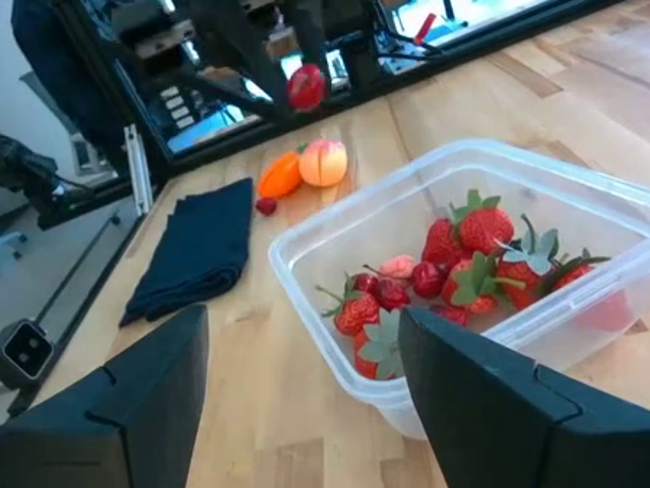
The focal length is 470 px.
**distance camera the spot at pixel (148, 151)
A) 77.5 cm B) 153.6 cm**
A)

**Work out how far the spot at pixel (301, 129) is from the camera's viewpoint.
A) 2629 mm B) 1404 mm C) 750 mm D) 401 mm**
C)

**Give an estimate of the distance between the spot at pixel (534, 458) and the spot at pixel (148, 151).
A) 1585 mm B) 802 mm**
B)

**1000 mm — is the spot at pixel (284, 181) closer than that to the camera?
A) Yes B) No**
A)

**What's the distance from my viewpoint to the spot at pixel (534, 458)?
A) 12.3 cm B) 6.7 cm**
B)

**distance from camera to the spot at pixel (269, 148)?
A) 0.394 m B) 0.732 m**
B)

